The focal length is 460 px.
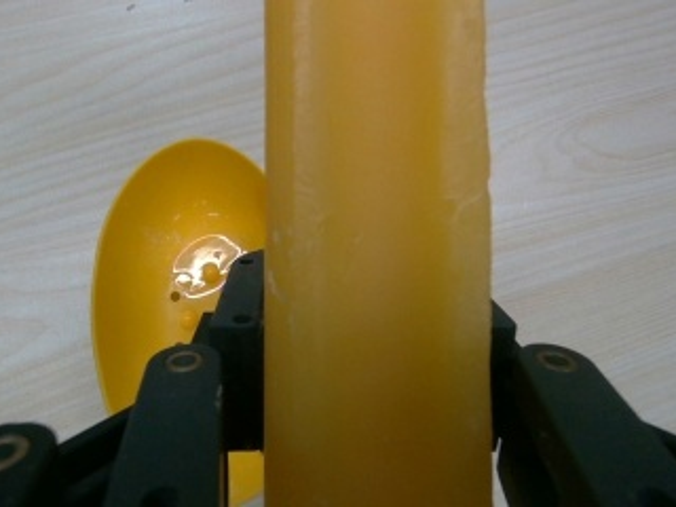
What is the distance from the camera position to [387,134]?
0.214 feet

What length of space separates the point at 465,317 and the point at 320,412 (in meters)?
0.025

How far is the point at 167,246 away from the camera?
180 mm

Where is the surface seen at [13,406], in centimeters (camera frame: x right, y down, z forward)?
(-13.8, 6.6, 18.5)

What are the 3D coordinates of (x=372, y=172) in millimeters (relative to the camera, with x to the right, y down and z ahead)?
(5, -11, 65)

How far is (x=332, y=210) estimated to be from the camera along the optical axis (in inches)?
2.55

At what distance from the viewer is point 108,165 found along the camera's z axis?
0.705 feet

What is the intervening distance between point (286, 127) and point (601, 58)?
0.289 m

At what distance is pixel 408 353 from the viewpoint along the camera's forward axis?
6.5 centimetres

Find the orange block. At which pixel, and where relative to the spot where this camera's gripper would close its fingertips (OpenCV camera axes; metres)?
(374, 254), offset (0.004, -0.007, -0.049)

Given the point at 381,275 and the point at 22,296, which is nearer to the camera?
the point at 381,275

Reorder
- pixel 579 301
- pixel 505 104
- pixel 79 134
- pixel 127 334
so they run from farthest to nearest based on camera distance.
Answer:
pixel 505 104
pixel 579 301
pixel 79 134
pixel 127 334

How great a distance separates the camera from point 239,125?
0.759 feet

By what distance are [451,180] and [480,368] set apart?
28mm

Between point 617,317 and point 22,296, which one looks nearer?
point 22,296

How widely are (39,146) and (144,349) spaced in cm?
12.1

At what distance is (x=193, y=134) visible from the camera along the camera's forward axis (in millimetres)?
226

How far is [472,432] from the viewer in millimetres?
68
